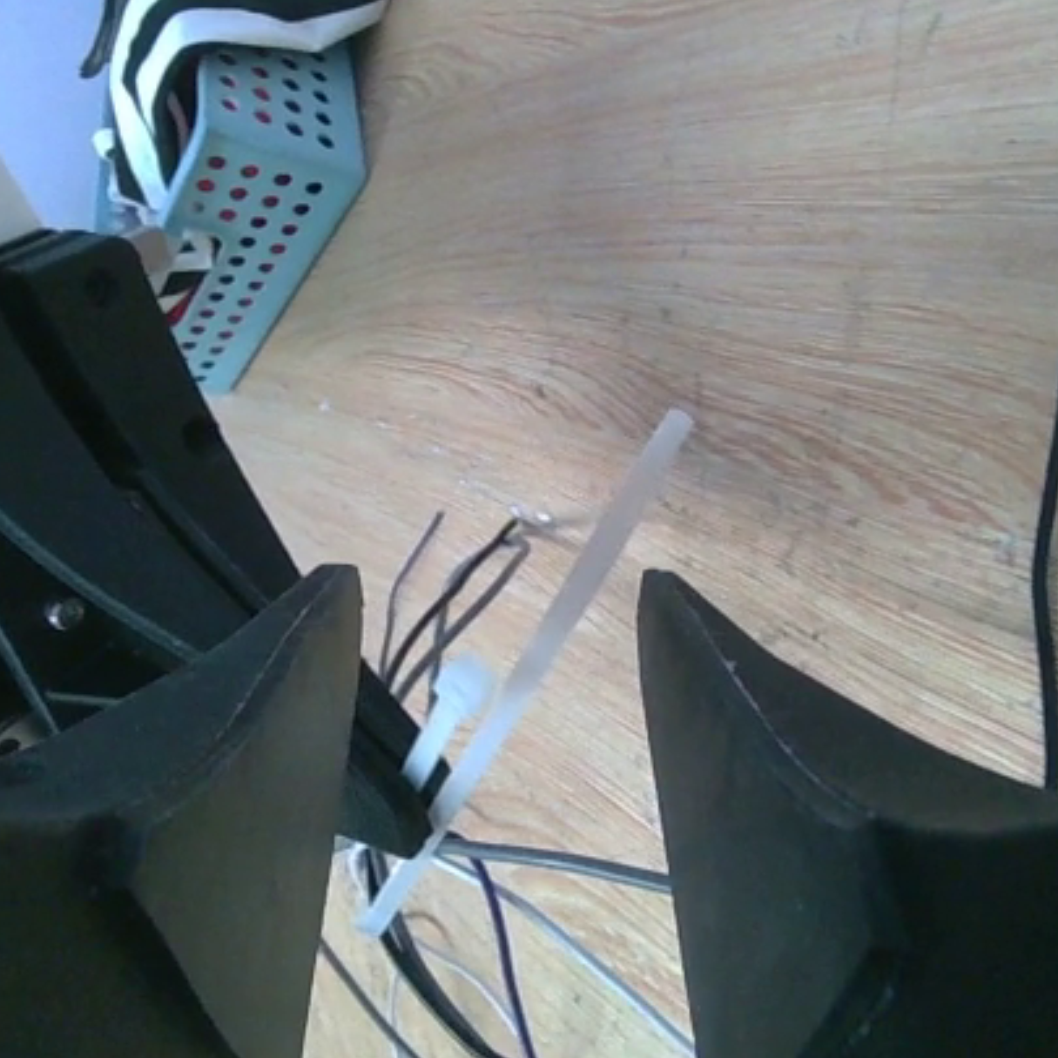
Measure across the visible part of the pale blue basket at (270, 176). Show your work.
Physical span ~ 8.1 cm
Edge pixels: (171, 192), (333, 232)
Span in pixels = sqrt((333 - 171)**2 + (232 - 192)**2) = 167 px
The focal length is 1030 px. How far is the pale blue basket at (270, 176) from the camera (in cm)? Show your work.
Depth = focal length * physical span / span in pixels = 1030 * 8.1 / 167 = 50.0 cm
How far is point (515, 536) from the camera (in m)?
0.325
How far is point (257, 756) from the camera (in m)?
0.093
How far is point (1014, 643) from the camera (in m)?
0.182
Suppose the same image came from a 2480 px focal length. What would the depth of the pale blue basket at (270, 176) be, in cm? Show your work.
Depth = focal length * physical span / span in pixels = 2480 * 8.1 / 167 = 120.3 cm
